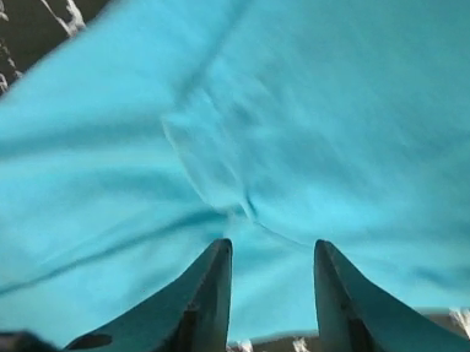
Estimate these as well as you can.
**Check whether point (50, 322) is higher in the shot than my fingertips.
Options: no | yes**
no

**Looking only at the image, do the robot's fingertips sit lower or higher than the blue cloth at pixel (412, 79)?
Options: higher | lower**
lower

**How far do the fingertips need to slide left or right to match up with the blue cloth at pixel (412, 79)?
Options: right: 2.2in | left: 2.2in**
right: 2.2in

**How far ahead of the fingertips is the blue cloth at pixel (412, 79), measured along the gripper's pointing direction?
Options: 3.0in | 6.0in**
3.0in

